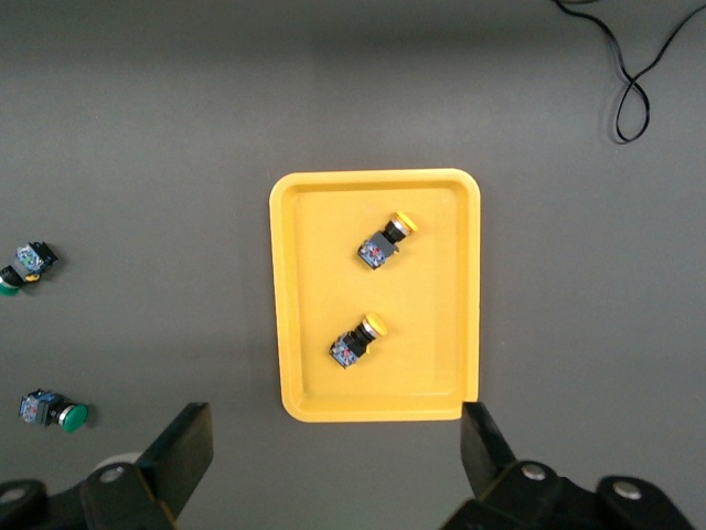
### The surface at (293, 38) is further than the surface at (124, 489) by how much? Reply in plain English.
Seen from the camera, the surface at (293, 38) lies further off than the surface at (124, 489) by about 0.440 m.

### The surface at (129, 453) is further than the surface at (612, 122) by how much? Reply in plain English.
Seen from the camera, the surface at (129, 453) lies further off than the surface at (612, 122) by about 0.085 m.

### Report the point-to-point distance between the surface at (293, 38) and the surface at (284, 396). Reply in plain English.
A string stretched from the surface at (293, 38) to the surface at (284, 396) would measure 0.473 m.

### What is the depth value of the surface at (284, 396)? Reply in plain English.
The surface at (284, 396) lies at roughly 0.585 m from the camera.

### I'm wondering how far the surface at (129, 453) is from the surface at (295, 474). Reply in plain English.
Going straight from the surface at (295, 474) to the surface at (129, 453) covers 0.248 m.

